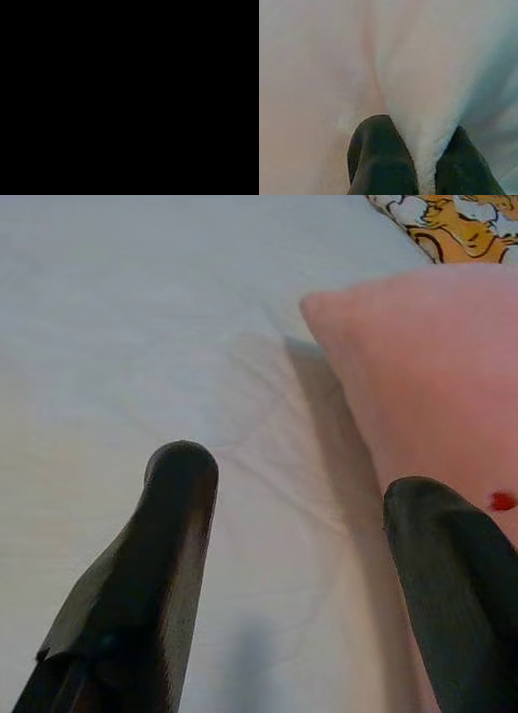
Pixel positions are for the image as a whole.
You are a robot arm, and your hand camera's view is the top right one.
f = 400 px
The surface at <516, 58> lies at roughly 10 centimeters from the camera.
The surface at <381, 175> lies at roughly 7 centimeters from the camera.
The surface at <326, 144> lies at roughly 11 centimeters from the camera.
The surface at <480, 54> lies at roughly 9 centimeters from the camera.
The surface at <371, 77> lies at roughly 11 centimeters from the camera.
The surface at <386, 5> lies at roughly 11 centimeters from the camera.
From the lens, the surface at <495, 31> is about 10 centimeters away.
